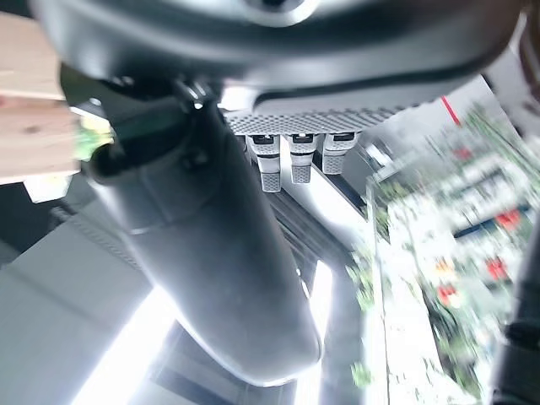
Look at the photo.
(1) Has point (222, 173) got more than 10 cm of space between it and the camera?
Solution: no
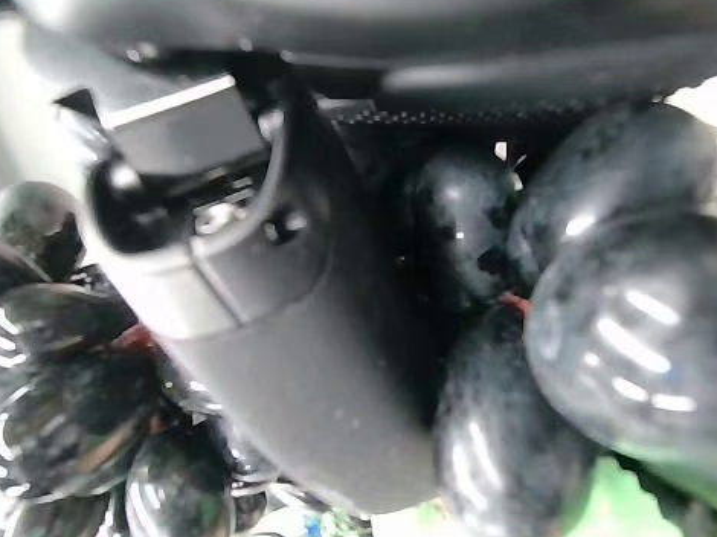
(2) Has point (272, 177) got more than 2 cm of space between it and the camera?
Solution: yes
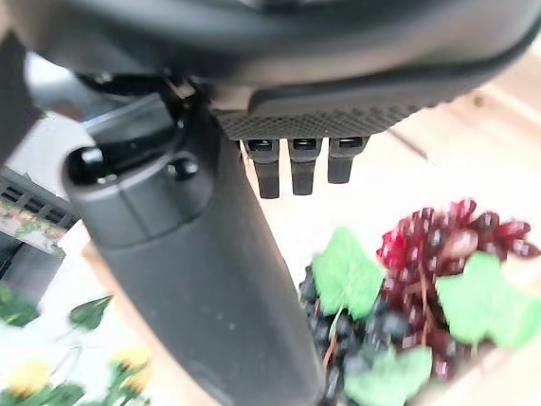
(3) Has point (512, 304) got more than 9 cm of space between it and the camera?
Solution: yes
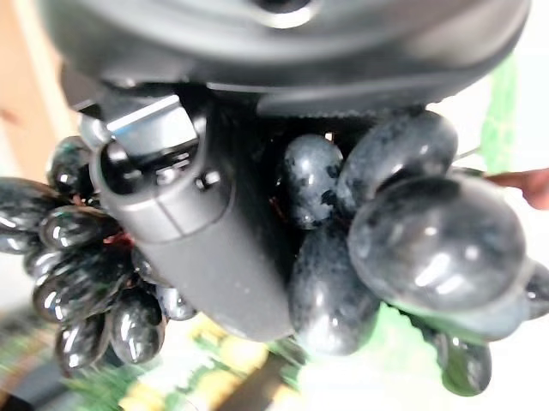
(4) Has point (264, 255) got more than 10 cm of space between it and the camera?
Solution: no
